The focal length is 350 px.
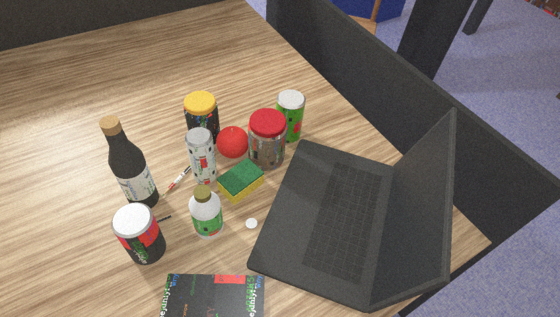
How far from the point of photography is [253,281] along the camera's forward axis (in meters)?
0.626

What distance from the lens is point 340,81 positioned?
116.0 centimetres

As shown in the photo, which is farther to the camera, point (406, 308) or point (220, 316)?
point (406, 308)

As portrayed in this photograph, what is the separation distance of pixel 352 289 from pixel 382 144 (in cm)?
38.5

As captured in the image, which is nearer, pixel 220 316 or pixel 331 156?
pixel 220 316

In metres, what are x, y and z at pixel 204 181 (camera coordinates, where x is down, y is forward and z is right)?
(0.051, 0.751, -0.164)

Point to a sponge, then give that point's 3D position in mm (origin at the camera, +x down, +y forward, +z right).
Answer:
(240, 181), at (48, 725, -82)

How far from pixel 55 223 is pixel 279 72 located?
0.677 metres

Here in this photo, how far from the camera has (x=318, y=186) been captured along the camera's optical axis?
763 mm

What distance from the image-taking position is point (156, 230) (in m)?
0.595

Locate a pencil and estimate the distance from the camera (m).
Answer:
(177, 179), 0.756 m

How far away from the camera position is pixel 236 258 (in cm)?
66.2

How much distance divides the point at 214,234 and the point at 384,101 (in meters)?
0.633

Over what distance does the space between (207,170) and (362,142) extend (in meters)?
0.395

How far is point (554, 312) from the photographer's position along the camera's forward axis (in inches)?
57.44

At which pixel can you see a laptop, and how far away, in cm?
(363, 222), 71.4 cm

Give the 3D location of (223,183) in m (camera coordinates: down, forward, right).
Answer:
(0.052, 0.719, -0.117)

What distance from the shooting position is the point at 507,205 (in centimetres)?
79.0

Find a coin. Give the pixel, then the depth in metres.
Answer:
(251,223), 0.708 metres

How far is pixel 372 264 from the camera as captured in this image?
0.659 meters

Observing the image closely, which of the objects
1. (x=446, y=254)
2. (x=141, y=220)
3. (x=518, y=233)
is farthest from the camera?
(x=518, y=233)
